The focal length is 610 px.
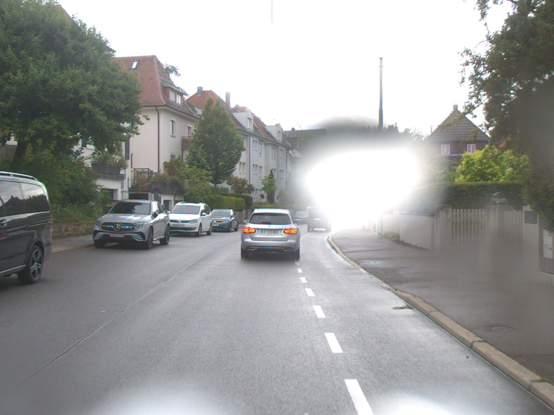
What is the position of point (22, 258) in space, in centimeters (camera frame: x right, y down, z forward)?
(-443, 85, 1074)

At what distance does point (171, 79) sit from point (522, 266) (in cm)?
5211

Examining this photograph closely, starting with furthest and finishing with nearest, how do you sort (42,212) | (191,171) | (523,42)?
(191,171), (42,212), (523,42)

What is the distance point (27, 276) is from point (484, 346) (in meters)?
8.32

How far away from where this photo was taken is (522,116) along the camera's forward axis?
9453 millimetres

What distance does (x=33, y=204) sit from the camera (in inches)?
445

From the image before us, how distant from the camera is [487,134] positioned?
12882 millimetres

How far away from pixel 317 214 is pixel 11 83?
90.8 ft

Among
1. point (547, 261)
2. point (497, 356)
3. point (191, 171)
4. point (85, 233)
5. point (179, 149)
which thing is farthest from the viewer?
point (179, 149)

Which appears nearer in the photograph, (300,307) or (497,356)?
(497,356)

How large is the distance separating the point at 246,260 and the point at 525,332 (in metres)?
10.7

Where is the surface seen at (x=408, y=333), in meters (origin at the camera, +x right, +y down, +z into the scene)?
(1.54, 1.40, 7.12)

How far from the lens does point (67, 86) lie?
20.8m

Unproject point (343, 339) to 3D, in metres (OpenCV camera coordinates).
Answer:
(0.76, 1.44, 6.97)

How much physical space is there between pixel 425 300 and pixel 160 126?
1867 inches

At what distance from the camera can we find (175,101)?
5746 cm

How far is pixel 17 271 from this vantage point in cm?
1099

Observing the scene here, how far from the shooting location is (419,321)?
25.9 feet

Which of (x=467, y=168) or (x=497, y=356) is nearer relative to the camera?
(x=497, y=356)

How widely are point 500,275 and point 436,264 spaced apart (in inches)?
111

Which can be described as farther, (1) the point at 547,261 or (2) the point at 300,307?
(1) the point at 547,261

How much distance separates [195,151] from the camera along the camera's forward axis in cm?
5492

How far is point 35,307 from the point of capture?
861 centimetres
